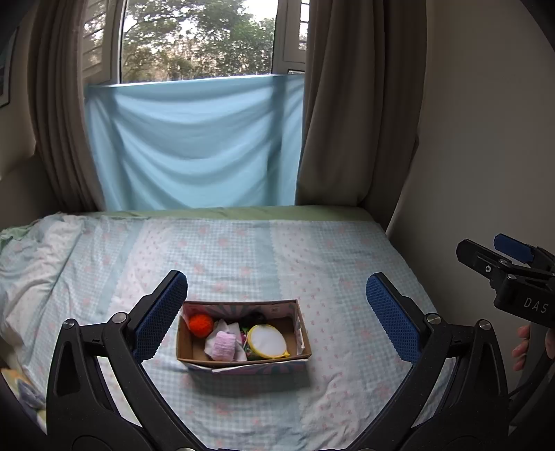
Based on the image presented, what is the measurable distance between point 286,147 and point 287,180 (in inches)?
7.58

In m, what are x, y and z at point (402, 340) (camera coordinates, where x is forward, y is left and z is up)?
(0.068, -0.053, -0.055)

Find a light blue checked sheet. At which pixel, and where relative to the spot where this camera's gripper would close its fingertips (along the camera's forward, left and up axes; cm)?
(278, 250), offset (68.3, 0.2, -10.9)

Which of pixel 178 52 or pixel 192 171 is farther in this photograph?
pixel 192 171

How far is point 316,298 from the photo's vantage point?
651mm

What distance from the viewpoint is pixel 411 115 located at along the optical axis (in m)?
0.794

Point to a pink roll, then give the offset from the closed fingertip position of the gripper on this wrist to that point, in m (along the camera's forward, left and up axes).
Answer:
(224, 349), offset (0.283, 0.125, -0.286)

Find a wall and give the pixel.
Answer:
[486, 156]

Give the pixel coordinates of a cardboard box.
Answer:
(301,326)

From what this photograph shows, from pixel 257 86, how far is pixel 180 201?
79.0 centimetres

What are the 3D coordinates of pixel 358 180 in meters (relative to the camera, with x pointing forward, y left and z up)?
(0.983, -0.387, 0.156)

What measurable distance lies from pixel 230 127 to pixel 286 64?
43.4 centimetres

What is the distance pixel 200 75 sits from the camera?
0.845 metres

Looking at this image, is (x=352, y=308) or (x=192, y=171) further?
(x=192, y=171)

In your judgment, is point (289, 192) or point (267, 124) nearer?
point (267, 124)

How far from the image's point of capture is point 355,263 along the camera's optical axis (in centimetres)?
77.4

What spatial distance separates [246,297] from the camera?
63.7 cm

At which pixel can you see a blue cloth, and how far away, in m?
(194,146), 1.025 m

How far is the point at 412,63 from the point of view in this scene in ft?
2.170

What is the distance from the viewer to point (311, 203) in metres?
1.110

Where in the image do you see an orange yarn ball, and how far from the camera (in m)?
[201, 324], 0.477 m

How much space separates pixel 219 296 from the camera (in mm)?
629

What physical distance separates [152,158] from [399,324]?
125.7 cm
